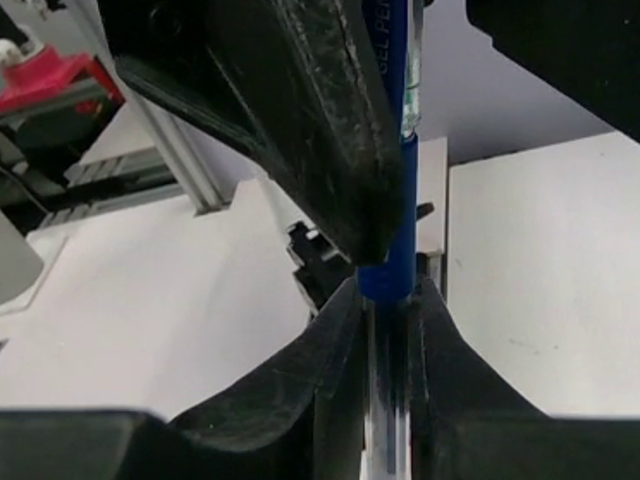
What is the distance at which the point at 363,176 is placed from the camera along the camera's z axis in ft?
0.213

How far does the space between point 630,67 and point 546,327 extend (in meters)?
0.468

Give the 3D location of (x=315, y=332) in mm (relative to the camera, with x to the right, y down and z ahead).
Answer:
(0, 15, 110)

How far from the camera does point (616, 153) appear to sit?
64.5 cm

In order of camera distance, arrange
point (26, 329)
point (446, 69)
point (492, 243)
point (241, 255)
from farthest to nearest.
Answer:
point (26, 329), point (241, 255), point (446, 69), point (492, 243)

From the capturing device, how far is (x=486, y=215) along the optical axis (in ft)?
2.151

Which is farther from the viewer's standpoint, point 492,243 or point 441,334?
point 492,243

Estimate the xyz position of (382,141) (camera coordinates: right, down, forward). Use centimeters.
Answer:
(0.6, -1.0, 6.6)

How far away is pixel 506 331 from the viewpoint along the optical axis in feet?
1.775

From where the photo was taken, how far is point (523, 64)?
11.9 cm

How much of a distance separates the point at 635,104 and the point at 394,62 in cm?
3.5

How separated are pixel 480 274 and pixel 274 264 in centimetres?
22.9

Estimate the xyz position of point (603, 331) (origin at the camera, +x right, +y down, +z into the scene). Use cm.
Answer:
(21.9, 7.1, 50.2)

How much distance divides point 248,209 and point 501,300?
362mm

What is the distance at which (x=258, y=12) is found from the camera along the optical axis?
0.259ft

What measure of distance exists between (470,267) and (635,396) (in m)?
0.200

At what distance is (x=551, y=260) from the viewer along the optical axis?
1.892 ft

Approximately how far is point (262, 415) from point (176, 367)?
60.9 centimetres

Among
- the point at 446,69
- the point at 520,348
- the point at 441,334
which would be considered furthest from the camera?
the point at 446,69

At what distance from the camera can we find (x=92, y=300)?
80.7 cm

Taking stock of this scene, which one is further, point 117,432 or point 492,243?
point 492,243

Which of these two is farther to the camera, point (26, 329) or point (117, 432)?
point (26, 329)

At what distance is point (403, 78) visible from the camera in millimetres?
95
